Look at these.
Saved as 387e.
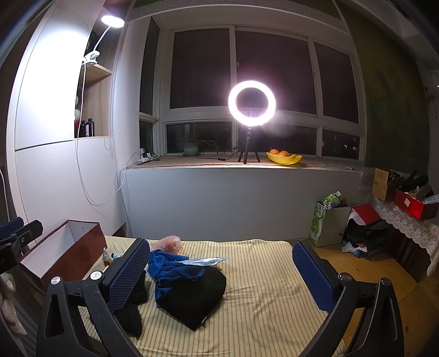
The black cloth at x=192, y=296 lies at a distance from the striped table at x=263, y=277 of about 0.184 meters.
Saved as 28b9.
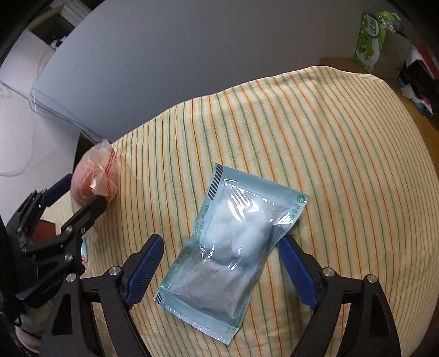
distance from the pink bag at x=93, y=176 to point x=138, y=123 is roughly 0.592 meters
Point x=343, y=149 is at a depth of 0.118 meters.
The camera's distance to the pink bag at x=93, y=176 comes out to 0.137 meters.
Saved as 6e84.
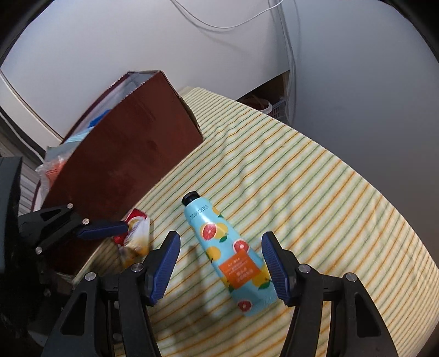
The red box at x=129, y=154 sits 0.138 meters from the camera.
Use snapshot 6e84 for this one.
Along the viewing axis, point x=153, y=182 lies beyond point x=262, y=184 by 0.040 meters.
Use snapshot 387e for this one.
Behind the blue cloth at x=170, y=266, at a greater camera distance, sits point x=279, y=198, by 0.498 meters.
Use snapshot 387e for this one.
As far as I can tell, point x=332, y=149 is 1.484 meters from the camera.
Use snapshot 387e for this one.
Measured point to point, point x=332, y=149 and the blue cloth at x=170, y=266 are 1.835 meters apart.
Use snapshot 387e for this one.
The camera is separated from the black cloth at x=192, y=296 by 0.294 meters.
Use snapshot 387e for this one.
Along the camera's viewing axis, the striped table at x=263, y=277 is 0.374 meters out.
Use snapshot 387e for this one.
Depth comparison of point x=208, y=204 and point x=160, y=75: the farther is point x=160, y=75.
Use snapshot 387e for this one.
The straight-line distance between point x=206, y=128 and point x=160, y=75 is 0.709 meters.
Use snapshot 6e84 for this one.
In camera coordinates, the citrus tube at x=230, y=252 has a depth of 0.111 meters.
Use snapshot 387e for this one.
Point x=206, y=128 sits 1.453 meters from the camera.
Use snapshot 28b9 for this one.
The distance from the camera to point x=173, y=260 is 0.141 meters.
